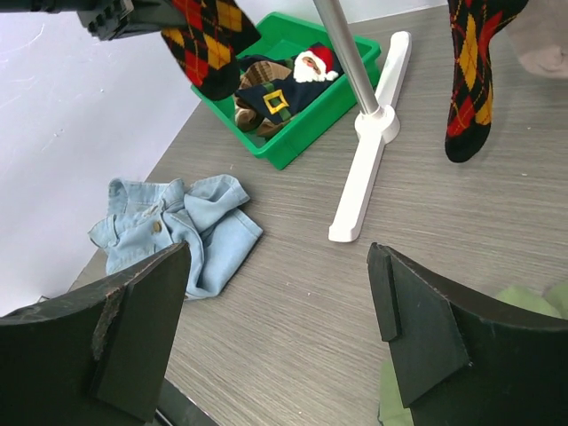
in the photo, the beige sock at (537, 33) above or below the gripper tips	Above
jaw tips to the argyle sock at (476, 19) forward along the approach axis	23.6cm
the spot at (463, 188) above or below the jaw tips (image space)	Above
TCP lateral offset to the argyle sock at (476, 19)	16.6cm right
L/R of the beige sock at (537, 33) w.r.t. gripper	Right
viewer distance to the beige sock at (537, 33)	34.7cm
